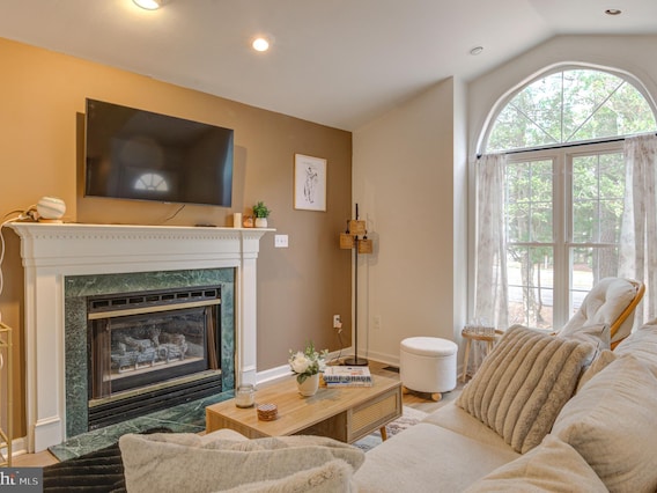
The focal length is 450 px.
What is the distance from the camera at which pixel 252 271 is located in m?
3.79

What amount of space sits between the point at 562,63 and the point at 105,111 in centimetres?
356

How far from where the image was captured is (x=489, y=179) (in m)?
4.07

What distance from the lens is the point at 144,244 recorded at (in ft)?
10.3

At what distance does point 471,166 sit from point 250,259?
7.32 ft

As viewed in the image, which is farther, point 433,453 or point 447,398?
point 447,398

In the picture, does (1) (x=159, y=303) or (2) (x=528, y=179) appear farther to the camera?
(2) (x=528, y=179)

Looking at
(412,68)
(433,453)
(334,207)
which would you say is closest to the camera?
(433,453)

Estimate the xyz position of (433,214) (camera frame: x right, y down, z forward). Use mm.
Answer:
(980, -298, 4181)

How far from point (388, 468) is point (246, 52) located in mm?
2773

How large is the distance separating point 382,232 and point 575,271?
1779mm

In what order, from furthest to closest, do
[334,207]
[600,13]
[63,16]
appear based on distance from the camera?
[334,207], [600,13], [63,16]

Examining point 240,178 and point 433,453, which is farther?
point 240,178

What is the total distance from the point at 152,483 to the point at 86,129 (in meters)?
2.53

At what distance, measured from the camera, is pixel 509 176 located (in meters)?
4.06

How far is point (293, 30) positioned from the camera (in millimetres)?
3006

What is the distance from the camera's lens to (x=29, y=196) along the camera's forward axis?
2.73 metres

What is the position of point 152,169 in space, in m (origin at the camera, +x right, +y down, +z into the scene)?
(-1.23, -0.54, 3.13)

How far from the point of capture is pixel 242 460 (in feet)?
2.95

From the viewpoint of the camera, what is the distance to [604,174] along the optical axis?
141 inches

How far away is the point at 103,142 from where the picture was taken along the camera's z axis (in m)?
2.87

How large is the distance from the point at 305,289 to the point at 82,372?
6.70 feet

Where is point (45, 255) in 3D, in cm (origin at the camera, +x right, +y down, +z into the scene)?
(-168, 5, 268)
